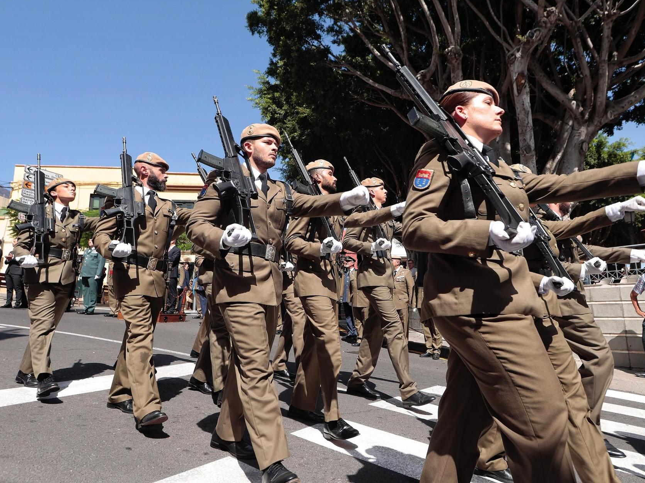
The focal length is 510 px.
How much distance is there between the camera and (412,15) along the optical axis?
44.3 feet

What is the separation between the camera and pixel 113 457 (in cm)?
317

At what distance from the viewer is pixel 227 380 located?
3.31 m

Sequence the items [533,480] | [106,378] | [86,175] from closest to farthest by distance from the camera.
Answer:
[533,480] → [106,378] → [86,175]

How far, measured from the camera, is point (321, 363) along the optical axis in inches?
163

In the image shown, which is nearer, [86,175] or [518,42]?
[518,42]

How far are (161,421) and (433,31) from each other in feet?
35.1

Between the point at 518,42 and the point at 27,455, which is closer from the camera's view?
the point at 27,455

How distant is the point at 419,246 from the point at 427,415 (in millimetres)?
3014

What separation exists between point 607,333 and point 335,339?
6.53 meters

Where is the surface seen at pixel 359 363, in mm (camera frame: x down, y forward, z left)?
(1323, 5495, -405)

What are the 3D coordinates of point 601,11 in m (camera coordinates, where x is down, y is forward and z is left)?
(-4.79, 10.47, -5.80)

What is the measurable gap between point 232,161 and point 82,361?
4272 mm

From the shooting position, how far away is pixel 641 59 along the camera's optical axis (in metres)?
12.3

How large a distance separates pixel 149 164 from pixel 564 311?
3781mm

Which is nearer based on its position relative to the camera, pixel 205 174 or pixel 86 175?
pixel 205 174

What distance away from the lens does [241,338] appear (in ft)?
10.1

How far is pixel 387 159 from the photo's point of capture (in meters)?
18.3

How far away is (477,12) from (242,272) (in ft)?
34.3

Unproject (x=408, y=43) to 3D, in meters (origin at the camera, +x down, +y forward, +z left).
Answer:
(-5.32, 13.67, -2.30)

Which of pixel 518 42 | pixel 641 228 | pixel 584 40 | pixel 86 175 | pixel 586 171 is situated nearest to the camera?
pixel 586 171

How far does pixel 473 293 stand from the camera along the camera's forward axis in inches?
80.7

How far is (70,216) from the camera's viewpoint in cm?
581
